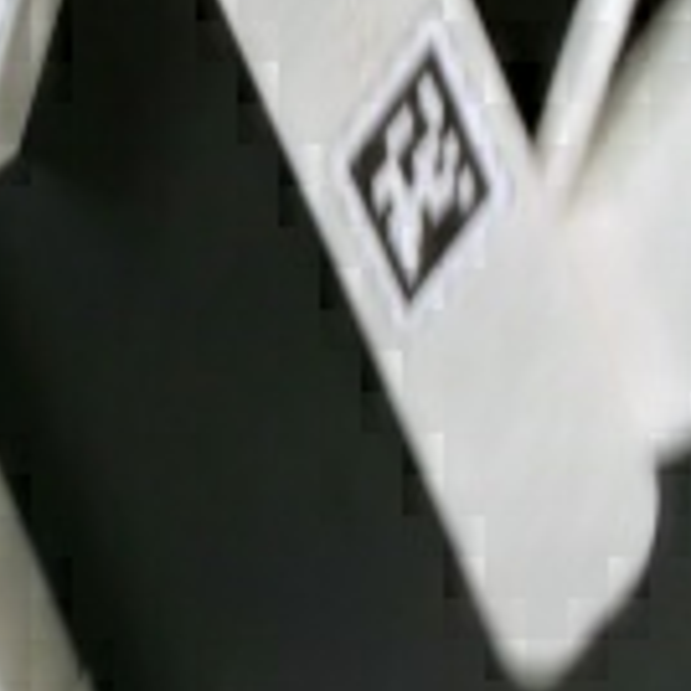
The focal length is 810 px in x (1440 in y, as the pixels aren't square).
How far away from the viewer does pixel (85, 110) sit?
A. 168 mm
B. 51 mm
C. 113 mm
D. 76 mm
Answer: A
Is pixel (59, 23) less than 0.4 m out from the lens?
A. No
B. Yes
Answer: B
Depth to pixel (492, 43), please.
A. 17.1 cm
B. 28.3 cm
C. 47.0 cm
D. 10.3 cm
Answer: A
